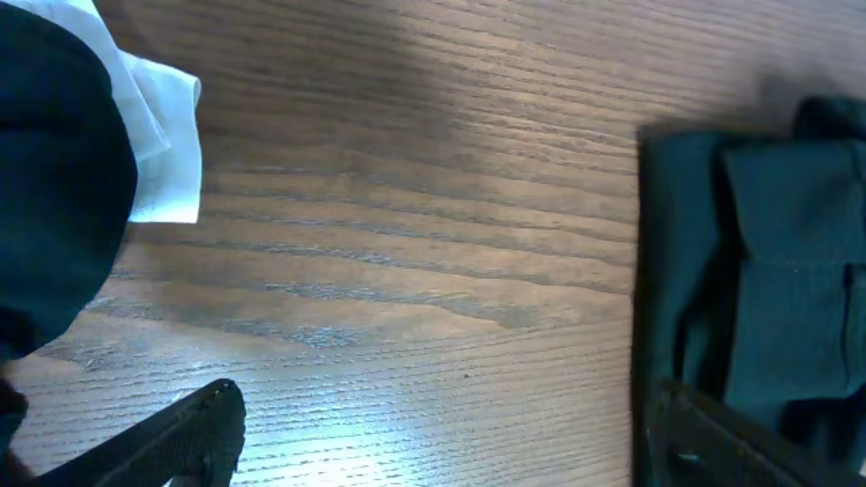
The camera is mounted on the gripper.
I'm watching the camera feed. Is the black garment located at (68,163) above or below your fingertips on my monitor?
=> above
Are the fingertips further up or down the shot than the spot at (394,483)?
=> up
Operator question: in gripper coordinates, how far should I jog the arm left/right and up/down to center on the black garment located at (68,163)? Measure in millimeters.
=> 95 left; 41 up
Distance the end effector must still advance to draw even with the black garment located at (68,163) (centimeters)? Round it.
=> 4
